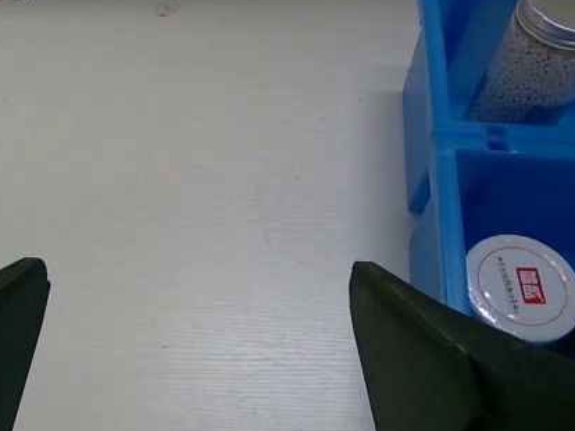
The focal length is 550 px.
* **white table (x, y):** (171, 180)
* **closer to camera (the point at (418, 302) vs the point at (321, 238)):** the point at (418, 302)
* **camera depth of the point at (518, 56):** 36.2 centimeters
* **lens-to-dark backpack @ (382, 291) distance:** can't see any dark backpack
